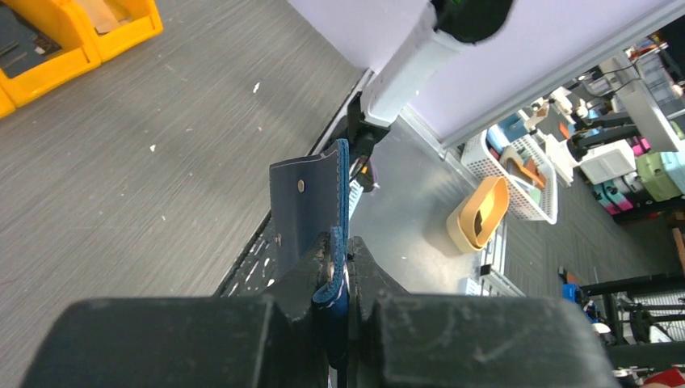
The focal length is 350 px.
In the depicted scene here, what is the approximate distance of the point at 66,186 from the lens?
420 millimetres

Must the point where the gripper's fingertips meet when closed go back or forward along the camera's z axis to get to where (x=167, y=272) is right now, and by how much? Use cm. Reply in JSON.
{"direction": "forward", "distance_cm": 30.1}

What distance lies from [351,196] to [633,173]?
4.758 m

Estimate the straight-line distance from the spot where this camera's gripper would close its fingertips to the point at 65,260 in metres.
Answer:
0.400

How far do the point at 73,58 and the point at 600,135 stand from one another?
1509 millimetres

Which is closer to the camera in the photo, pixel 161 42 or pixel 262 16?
pixel 161 42

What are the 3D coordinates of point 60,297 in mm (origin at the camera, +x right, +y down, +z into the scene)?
(-309, 111, 378)

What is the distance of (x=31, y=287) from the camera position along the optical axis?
36.8 cm

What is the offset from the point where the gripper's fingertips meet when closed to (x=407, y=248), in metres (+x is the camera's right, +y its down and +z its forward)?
(0.140, 0.092, 0.585)

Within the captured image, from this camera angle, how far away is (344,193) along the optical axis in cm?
13.9

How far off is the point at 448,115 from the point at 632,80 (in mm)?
451

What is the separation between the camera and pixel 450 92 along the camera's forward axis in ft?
2.807

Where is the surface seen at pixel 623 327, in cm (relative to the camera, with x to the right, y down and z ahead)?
(270.3, 126.5, 332.0)

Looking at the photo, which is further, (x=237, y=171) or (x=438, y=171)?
(x=438, y=171)

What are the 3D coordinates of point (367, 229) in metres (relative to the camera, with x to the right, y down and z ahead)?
(0.050, 0.065, 0.689)

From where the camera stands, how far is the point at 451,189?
0.921 meters

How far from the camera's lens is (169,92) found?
54.5 centimetres

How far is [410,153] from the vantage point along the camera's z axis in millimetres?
872

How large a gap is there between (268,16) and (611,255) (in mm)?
4653

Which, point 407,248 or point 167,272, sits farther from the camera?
point 407,248

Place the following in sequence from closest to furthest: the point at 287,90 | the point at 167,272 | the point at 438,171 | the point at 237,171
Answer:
the point at 167,272
the point at 237,171
the point at 287,90
the point at 438,171

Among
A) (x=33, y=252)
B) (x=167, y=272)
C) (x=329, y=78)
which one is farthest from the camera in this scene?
(x=329, y=78)

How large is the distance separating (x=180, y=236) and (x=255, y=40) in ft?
1.430

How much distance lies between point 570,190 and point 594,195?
713mm

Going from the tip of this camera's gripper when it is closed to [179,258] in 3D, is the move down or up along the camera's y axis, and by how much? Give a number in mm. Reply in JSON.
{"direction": "down", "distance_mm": 65}

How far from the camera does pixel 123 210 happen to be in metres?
0.447

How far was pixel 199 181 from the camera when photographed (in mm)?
523
